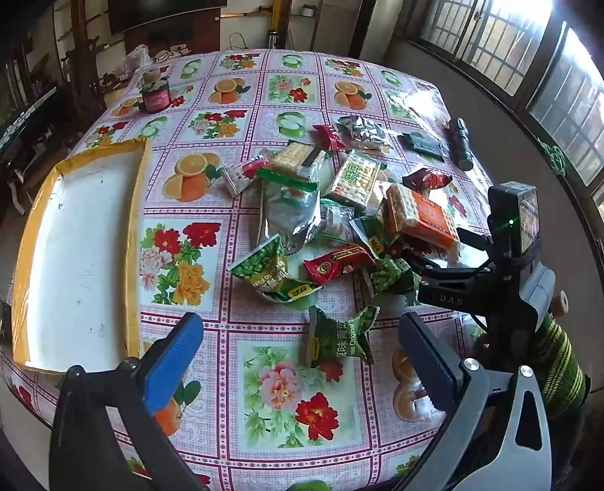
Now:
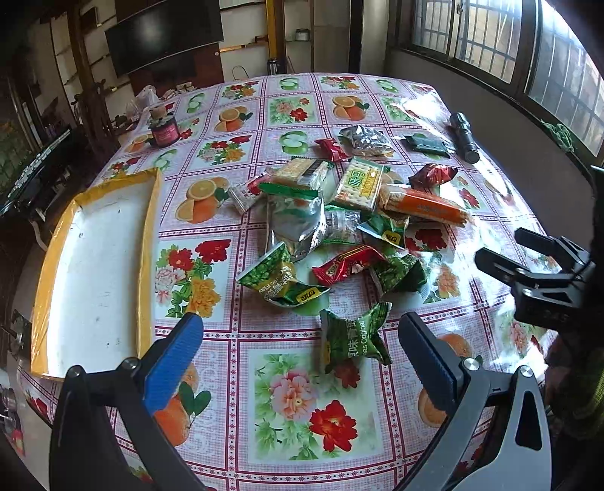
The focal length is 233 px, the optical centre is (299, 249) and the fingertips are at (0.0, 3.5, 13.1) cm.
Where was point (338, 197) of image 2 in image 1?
[334, 191]
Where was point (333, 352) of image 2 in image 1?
[322, 350]
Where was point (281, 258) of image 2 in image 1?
[276, 252]
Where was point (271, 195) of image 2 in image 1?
[267, 182]
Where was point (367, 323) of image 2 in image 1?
[356, 326]
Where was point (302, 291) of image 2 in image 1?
[294, 287]
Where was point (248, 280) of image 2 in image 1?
[241, 271]
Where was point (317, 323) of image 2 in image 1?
[305, 318]
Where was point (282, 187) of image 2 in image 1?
[281, 176]
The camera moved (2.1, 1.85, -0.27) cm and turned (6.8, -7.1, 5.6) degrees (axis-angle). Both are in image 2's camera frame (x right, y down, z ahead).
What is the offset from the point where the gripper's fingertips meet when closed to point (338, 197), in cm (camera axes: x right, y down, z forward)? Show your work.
In image 1: (334, 191)
Lens distortion: small
Corrected for the turn = (334, 191) rotated by (-6.8, 7.1, -5.6) degrees = (358, 214)
Shift in x = 358 - 338 = 20 px
Pixels from centre = 358 - 299 = 59 px
Depth = (focal length * move right - pixels from centre * move ahead) / shift = (233 * 2.1 - 59 * (-0.27)) / 20 = (489.3 - (-15.93)) / 20 = 505.23 / 20 = 25.3 cm
Right of the camera: about 4.4 cm
Down from the camera: about -5.7 cm
Offset = (right, down, depth) - fingertips = (4.4, -5.7, 25.3) - (0.0, 3.5, 13.1) = (4.4, -9.2, 12.2) cm
Would closing now pinch that exact spot? no
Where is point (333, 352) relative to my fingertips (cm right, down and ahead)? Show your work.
In image 1: (322, 350)
Lens distortion: small
Corrected for the turn = (322, 350) rotated by (-6.8, 7.1, -5.6) degrees = (366, 383)
Shift in x = 366 - 333 = 33 px
Pixels from centre = 366 - 299 = 67 px
Depth = (focal length * move right - pixels from centre * move ahead) / shift = (233 * 2.1 - 67 * (-0.27)) / 33 = (489.3 - (-18.09)) / 33 = 507.39 / 33 = 15.4 cm
Right of the camera: about 2.4 cm
Down from the camera: about 7.4 cm
Offset = (right, down, depth) - fingertips = (2.4, 7.4, 15.4) - (0.0, 3.5, 13.1) = (2.4, 3.9, 2.3) cm
Would closing now pinch that exact spot? no
